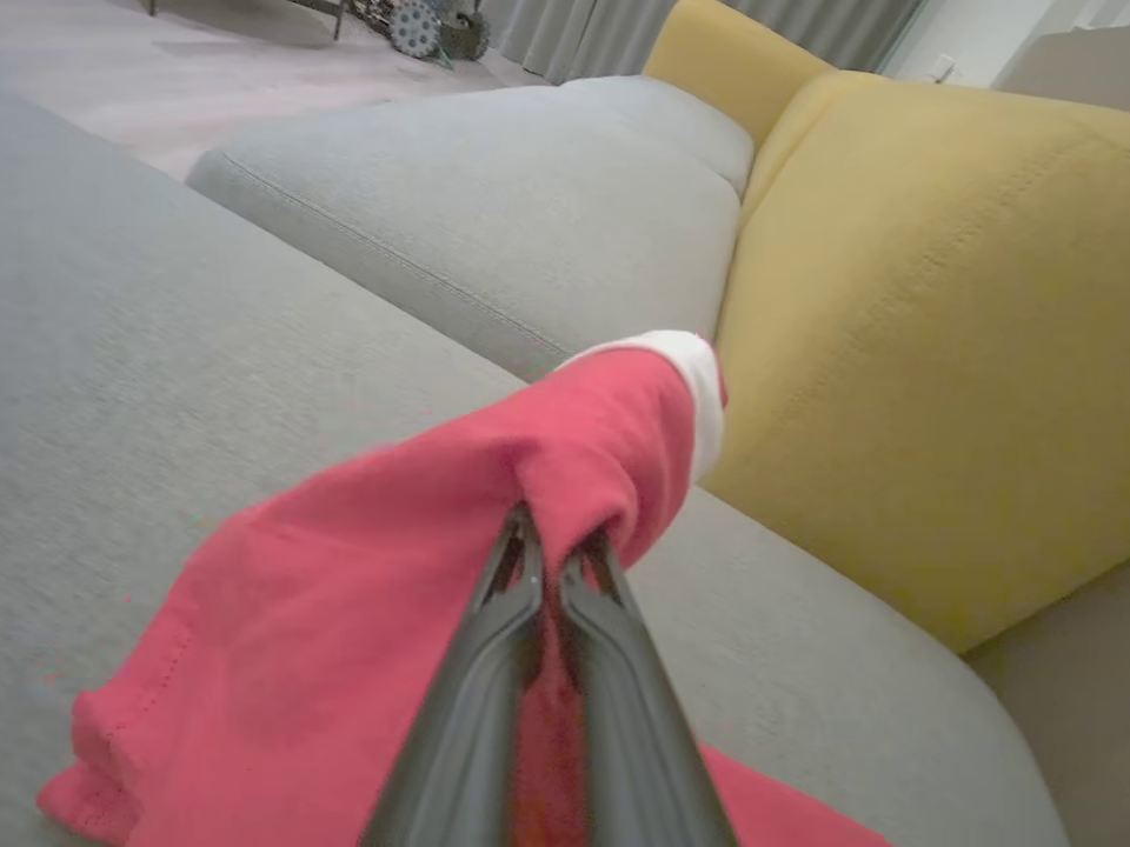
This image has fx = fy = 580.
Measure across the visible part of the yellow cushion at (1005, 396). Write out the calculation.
True span ≈ 43.1 cm
Opposite edges: (967, 647), (1050, 102)
Span in pixels = √((1050 − 967)² + (647 − 102)²) = 551 px
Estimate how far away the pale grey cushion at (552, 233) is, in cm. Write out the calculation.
True span ≈ 50.2 cm
Opposite edges: (341, 112), (714, 327)
Span in pixels = √((714 − 341)² + (327 − 112)²) = 431 px
Distance from the camera = focal length × true span / span in pixels = 580 × 50.2 / 431 = 67.6 cm
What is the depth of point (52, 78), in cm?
116.2
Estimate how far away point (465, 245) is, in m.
0.557
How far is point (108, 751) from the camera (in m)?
0.144
